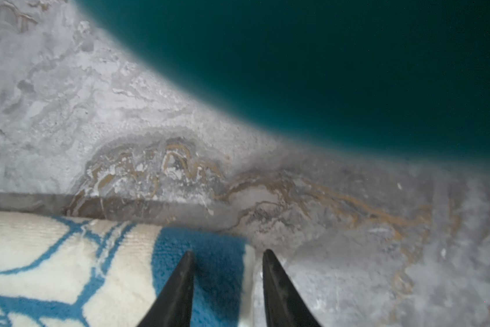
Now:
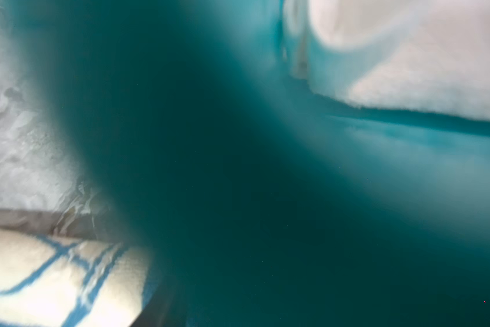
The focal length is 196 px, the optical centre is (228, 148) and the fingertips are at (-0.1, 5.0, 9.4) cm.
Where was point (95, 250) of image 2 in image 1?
[106, 226]
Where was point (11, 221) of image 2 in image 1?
[28, 204]
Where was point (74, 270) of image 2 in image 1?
[87, 244]
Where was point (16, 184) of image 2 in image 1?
[31, 170]
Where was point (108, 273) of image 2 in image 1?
[118, 245]
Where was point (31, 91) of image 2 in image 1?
[41, 83]
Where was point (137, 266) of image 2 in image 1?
[144, 240]
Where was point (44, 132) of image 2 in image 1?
[54, 120]
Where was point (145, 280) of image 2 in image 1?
[152, 251]
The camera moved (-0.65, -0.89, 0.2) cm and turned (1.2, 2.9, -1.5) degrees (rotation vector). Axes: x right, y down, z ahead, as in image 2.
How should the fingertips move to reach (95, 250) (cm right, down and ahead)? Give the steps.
In image 1: (106, 226)
Lens distortion: small, but non-square pixels can throw off triangulation
Estimated depth ≈ 12.3 cm
Right of the camera ≈ -8.3 cm
Down from the camera ≈ 6.0 cm
From the fingertips = (right, down, depth) − fingertips = (-8.3, 6.0, 12.3) − (-0.1, 5.0, 9.4) = (-8.2, 1.0, 2.9) cm
Between the fingers? no
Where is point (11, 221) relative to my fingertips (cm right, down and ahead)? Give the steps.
In image 1: (28, 204)
Lens distortion: small
Without the rotation = (28, 204) rotated by (-1.2, -2.9, 1.5) degrees = (4, 206)
Parallax in y = 206 − 221 = -15 px
Pixels from centre = 206 − 148 = 58 px
Depth = (focal length × move down − pixels from centre × move ahead) / parallax = (196 × (-0.89) − 58 × 0.2) / (-15) = (-174.44 − 11.6) / (-15) = -186.04 / (-15) = 12.4 cm
Right of the camera ≈ -13.8 cm
Down from the camera ≈ 4.3 cm
From the fingertips = (right, down, depth) − fingertips = (-13.8, 4.3, 12.4) − (-0.1, 5.0, 9.4) = (-13.7, -0.7, 3.0) cm
Between the fingers? no
